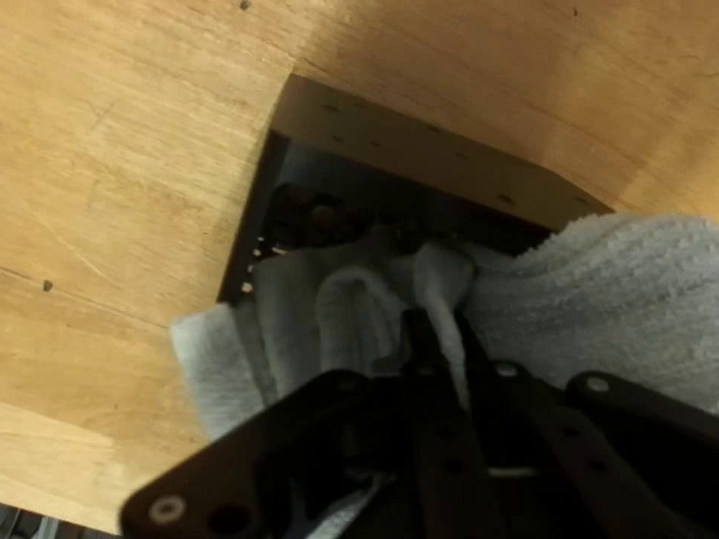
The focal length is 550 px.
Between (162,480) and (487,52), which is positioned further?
(487,52)

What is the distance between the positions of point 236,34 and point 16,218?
139 millimetres

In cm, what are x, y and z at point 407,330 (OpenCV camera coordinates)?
(1.3, 1.7, 15.3)

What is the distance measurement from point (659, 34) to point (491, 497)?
261mm

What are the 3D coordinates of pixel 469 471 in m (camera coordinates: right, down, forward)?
(0.017, 0.032, 0.088)

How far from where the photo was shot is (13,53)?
0.235 m

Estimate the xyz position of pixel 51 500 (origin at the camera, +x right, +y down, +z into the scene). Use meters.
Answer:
(-0.185, 0.139, 0.322)

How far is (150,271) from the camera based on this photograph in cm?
27.7

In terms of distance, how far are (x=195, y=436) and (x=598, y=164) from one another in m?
0.265

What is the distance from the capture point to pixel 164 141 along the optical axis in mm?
256

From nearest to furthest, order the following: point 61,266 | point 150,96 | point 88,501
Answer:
1. point 150,96
2. point 61,266
3. point 88,501

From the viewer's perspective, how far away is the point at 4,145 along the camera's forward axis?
0.814 ft

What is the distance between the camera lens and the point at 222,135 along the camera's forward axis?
0.845ft

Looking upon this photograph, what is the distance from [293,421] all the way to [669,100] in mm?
260

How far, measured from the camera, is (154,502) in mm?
85

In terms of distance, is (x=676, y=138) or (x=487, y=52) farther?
(x=676, y=138)

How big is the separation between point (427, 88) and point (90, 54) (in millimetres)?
153

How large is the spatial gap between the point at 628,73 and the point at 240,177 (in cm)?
19.2

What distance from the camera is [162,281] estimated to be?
0.280 m

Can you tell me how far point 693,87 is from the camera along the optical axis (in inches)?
10.78

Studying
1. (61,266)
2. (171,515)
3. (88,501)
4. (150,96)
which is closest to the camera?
(171,515)

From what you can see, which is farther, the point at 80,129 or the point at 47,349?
the point at 47,349

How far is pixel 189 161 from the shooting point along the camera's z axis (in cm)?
26.0
